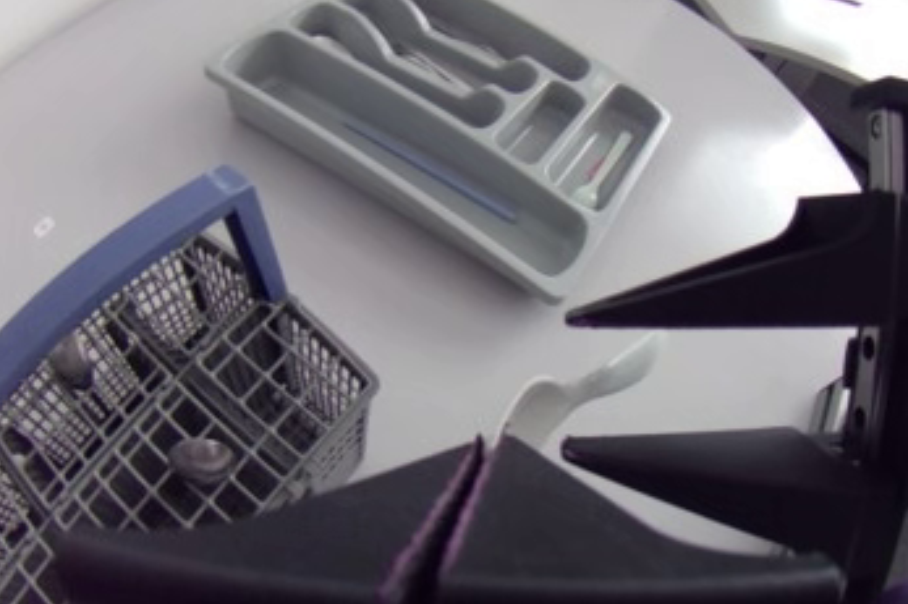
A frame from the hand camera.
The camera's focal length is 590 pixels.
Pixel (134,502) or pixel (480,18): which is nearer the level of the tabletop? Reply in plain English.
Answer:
The one that's lower is pixel (480,18).
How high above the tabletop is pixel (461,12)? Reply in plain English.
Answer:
Pixel (461,12) is 1.2 in above the tabletop.
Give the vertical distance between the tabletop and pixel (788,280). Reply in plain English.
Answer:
Pixel (788,280) is 11.3 in above the tabletop.
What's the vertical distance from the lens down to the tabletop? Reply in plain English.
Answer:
The camera is 14.5 in above the tabletop.
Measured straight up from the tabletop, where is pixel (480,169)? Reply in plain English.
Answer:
Pixel (480,169) is 0.9 in above the tabletop.
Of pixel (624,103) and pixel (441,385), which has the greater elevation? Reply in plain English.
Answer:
Of pixel (624,103) and pixel (441,385), pixel (624,103) is higher.
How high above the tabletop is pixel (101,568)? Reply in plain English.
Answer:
Measured up from the tabletop, pixel (101,568) is at 12.7 in.
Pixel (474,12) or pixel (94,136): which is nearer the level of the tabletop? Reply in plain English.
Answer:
The one that's lower is pixel (94,136).
